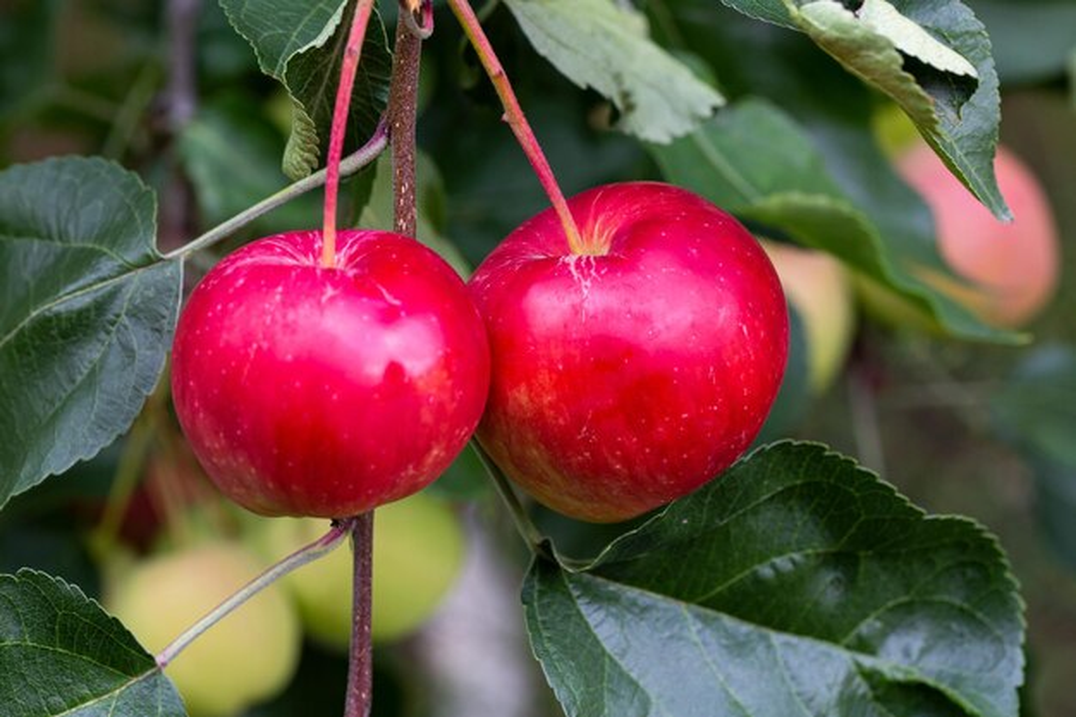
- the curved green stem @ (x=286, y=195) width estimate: 0.2 cm
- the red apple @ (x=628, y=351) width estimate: 6.1 cm
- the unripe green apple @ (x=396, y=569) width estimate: 5.2 cm
